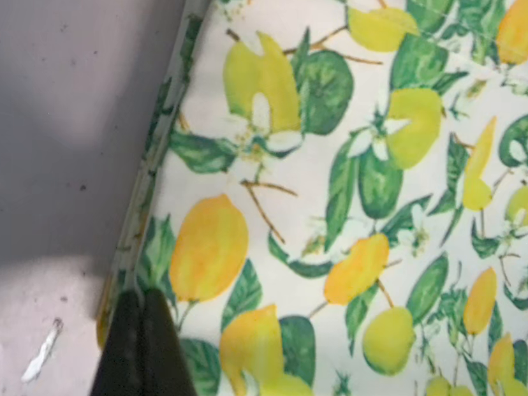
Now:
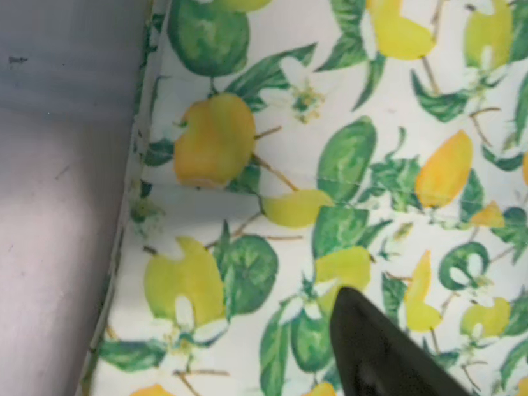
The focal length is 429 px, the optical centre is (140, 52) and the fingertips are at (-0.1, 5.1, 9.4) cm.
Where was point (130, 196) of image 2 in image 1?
out of view
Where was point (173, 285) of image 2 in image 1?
[252, 81]
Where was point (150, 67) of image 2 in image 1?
out of view
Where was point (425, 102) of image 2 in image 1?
out of view
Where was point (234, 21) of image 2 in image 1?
out of view
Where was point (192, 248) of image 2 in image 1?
[271, 48]
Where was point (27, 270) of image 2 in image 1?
[78, 60]
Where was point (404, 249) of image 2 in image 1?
[473, 110]
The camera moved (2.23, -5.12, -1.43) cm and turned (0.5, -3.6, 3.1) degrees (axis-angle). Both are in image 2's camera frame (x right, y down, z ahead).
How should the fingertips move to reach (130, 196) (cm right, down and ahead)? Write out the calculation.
Match in image 1: out of view, so can't triangulate
Depth by eye ~ 10.5 cm
Right of the camera ~ -0.3 cm
Down from the camera ~ 3.3 cm
Offset = (right, down, depth) - fingertips = (-0.3, 3.3, 10.5) - (-0.1, 5.1, 9.4) = (-0.2, -1.8, 1.1) cm
Would the fingertips close on that exact spot? no
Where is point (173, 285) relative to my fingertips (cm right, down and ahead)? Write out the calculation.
Match in image 1: (252, 81)
Lens distortion: small
Without the rotation = (252, 81) rotated by (-0.5, 3.6, -3.1) degrees = (283, 78)
Shift in y = 78 - 285 = -207 px
Pixels from centre = 78 - 52 = 26 px
Depth = (focal length * move down - pixels from centre * move ahead) / shift = (429 * (-5.12) - 26 * (-1.43)) / (-207) = (-2196.48 - (-37.18)) / (-207) = -2159.3 / (-207) = 10.4 cm
Right of the camera ~ 0.8 cm
Down from the camera ~ 5.2 cm
Offset = (right, down, depth) - fingertips = (0.8, 5.2, 10.4) - (-0.1, 5.1, 9.4) = (0.9, 0.1, 1.0) cm
Would the fingertips close on that exact spot? maybe
